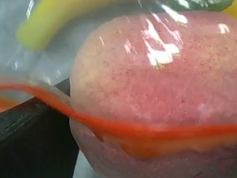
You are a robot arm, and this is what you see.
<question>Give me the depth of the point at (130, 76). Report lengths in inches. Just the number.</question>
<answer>4.0</answer>
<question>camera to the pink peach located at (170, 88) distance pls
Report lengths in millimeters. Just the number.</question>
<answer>100</answer>
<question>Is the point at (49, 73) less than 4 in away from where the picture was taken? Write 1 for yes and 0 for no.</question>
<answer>0</answer>
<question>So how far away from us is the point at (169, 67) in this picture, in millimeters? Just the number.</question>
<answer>101</answer>
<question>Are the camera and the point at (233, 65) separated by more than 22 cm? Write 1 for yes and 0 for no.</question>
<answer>0</answer>
